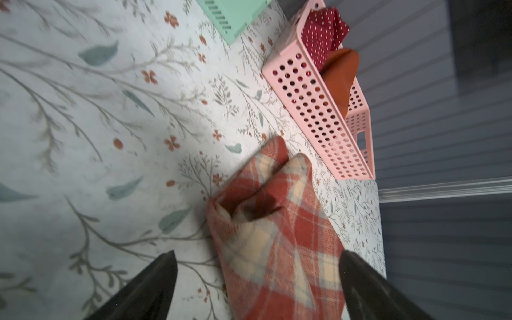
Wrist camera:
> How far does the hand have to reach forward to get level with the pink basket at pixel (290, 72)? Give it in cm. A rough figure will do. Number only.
25
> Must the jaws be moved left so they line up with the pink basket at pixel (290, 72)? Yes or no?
No
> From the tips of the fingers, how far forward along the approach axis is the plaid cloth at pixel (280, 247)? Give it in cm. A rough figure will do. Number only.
6
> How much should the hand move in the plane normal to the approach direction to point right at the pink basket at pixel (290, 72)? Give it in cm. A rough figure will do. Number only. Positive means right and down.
6, -7
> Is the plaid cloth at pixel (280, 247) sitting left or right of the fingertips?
right
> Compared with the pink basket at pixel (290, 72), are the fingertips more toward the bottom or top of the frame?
Bottom
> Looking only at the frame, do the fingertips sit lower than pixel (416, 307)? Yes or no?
No
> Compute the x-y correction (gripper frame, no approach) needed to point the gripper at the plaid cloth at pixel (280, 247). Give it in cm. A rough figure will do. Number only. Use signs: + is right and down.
2, 6
